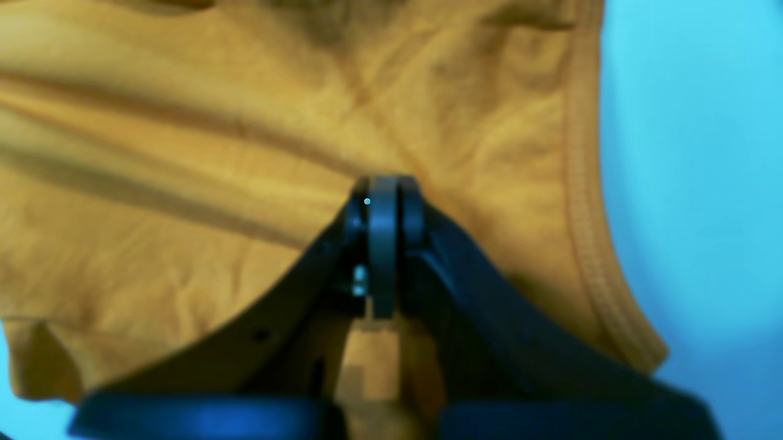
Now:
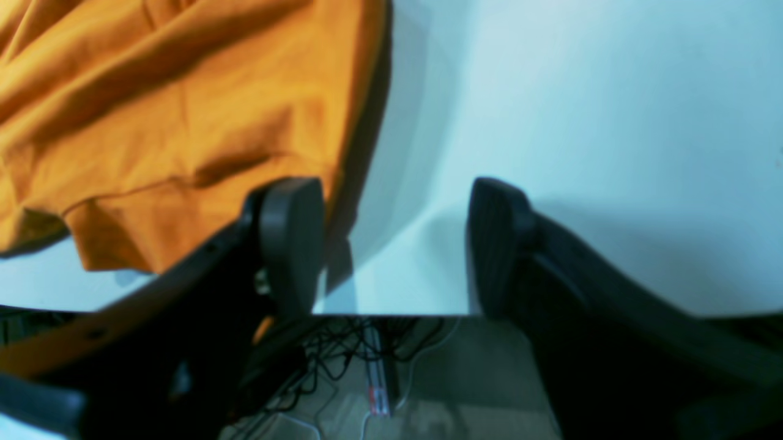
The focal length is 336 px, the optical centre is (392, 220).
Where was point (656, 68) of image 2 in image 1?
out of view
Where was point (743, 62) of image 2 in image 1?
out of view
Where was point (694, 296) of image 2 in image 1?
out of view
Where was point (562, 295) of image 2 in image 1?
on the gripper
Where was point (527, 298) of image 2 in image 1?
on the gripper
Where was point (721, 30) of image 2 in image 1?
out of view
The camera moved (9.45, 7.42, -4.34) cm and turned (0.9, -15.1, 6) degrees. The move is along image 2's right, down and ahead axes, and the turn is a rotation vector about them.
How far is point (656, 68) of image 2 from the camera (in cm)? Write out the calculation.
Match in image 1: out of view, so can't triangulate
Estimated depth ≈ 11.8 cm
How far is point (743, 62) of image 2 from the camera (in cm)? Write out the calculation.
Match in image 1: out of view, so can't triangulate
Estimated depth ≈ 11.1 cm
